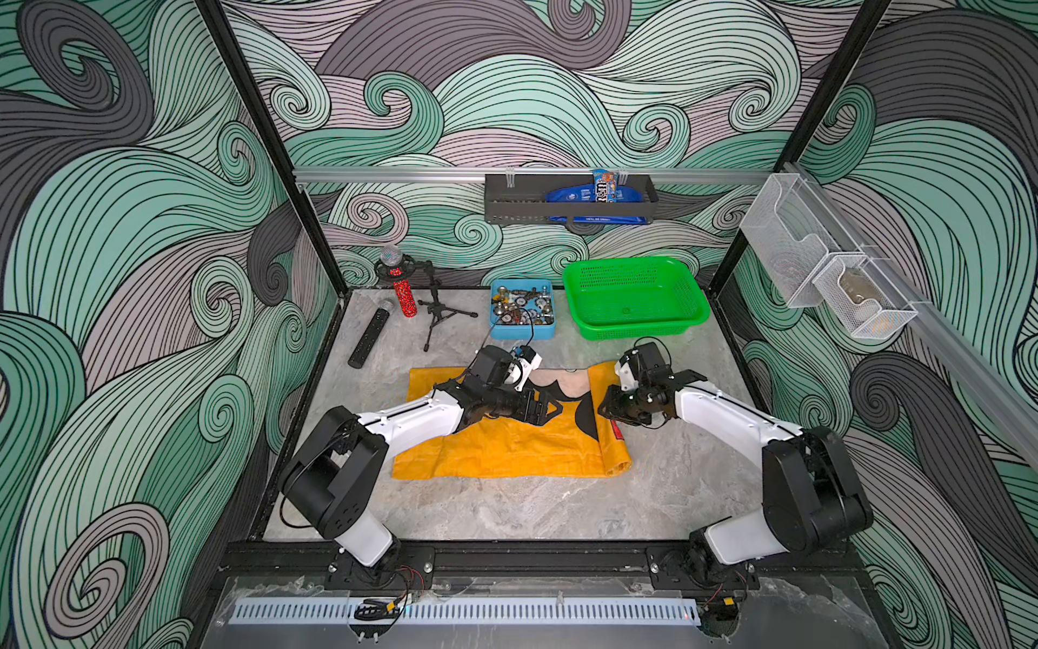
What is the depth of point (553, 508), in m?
0.822
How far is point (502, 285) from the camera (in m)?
1.215
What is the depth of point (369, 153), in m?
0.958
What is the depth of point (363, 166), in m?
0.974
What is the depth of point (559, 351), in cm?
108.9
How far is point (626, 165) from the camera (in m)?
0.974
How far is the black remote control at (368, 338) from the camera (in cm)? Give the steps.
Edges: (353, 367), (384, 309)
Actual size: about 18.9 cm
Size in pixels = sqrt((384 - 353)^2 + (367 - 309)^2) = 66 px
Focal length: about 390 px
Depth = focal length * actual size / size in pixels = 390 * 18.9 / 66 = 111.7 cm
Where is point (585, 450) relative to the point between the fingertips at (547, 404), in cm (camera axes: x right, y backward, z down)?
9.0, -4.1, 11.3
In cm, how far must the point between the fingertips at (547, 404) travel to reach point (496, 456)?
17.1
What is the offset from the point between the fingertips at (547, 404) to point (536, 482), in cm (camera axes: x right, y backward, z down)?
-2.4, -0.3, 17.1
